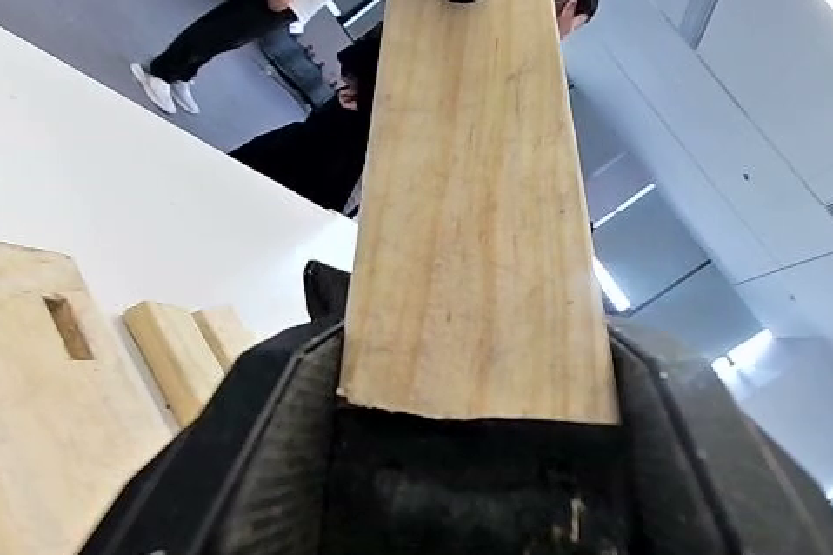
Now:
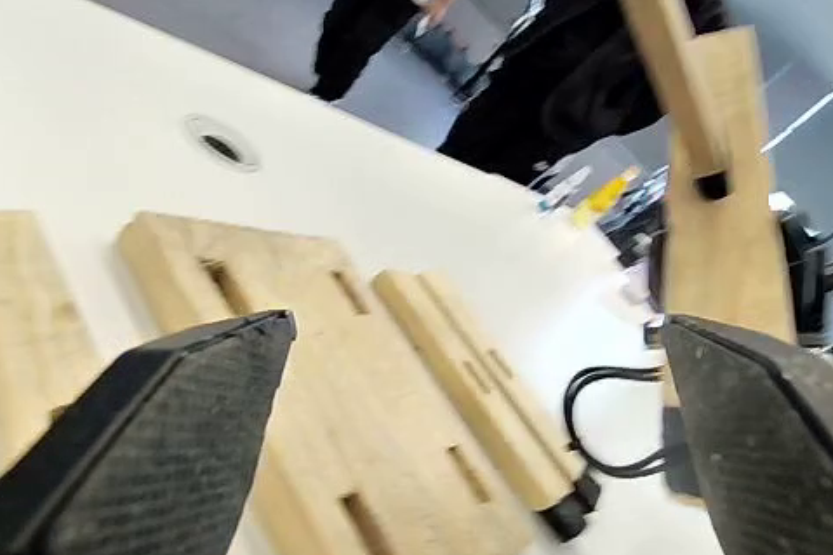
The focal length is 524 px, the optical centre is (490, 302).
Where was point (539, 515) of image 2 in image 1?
out of view
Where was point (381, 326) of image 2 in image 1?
[109, 376]
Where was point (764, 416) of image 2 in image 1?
on the gripper
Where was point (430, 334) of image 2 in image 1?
[192, 388]
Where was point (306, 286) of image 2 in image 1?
out of view
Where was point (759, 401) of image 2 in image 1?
on the gripper
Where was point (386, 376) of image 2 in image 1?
[98, 448]
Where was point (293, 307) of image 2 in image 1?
out of view
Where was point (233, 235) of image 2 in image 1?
out of view
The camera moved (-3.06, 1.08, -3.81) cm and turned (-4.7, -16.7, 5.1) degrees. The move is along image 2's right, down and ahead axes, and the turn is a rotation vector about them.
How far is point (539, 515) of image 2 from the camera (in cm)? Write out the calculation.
In image 1: out of view, so can't triangulate
Estimated depth ~ 37.8 cm
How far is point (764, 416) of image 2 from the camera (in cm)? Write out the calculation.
In image 1: it moves with the camera, so can't triangulate
Estimated depth ~ 6.7 cm
